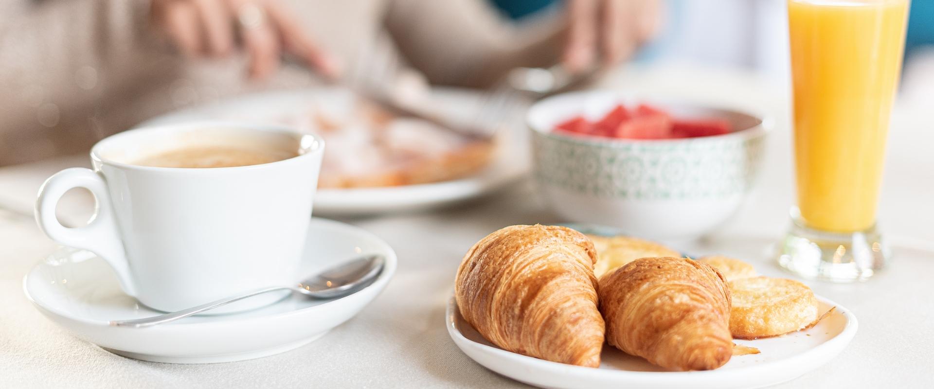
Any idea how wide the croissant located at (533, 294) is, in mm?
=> It's about 55 mm across.
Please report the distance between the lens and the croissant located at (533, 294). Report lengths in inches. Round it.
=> That's 17 in.
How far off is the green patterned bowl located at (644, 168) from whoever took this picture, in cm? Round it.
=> About 59 cm from the camera.
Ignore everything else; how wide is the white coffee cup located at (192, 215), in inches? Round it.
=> I'd say 3 in.
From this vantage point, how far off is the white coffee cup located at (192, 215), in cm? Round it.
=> I'd say 46 cm.
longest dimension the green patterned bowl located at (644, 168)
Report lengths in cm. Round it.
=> It measures roughly 12 cm.
